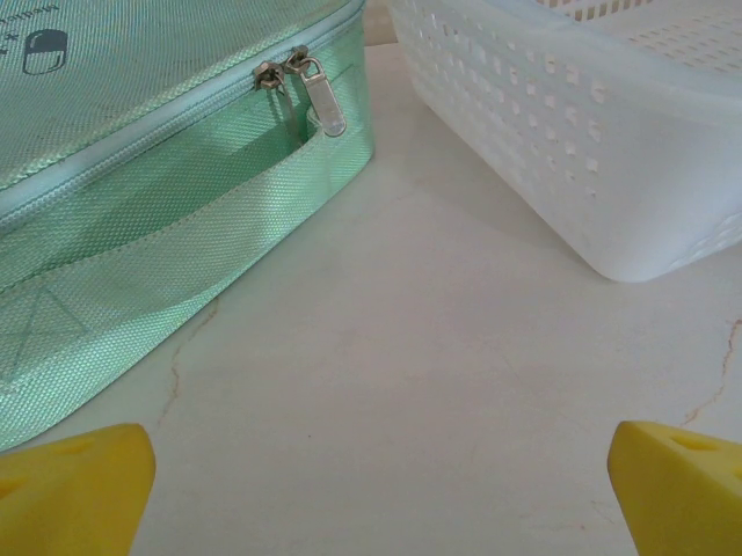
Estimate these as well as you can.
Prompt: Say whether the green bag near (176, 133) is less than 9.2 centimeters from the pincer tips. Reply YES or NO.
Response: NO

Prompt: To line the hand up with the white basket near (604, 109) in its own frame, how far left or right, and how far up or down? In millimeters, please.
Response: 56 millimeters right and 61 millimeters up

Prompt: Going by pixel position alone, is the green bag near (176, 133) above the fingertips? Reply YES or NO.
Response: YES

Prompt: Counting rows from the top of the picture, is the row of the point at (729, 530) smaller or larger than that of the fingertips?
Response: larger

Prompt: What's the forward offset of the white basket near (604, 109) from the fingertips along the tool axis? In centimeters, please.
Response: 5.1 centimeters

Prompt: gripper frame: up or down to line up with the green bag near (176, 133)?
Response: up

